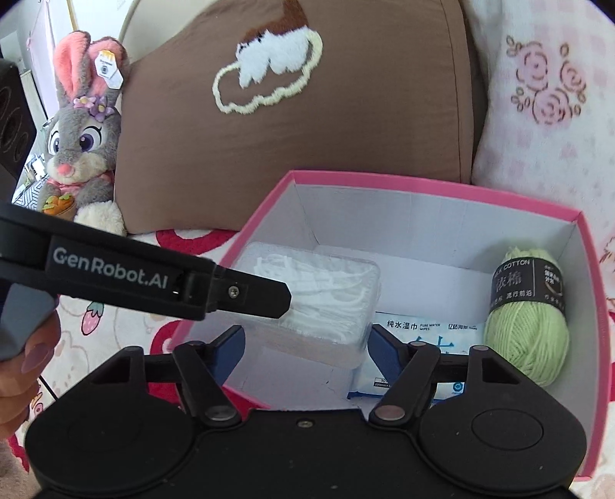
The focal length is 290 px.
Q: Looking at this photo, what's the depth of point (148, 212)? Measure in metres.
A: 0.449 metres.
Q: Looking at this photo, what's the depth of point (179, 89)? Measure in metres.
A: 0.318 metres.
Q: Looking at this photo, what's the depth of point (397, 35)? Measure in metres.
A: 0.167 metres.
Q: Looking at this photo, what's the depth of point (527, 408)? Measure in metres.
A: 0.044 metres.
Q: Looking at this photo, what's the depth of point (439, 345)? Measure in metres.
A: 0.214 metres.
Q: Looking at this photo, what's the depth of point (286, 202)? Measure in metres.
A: 0.281 metres.
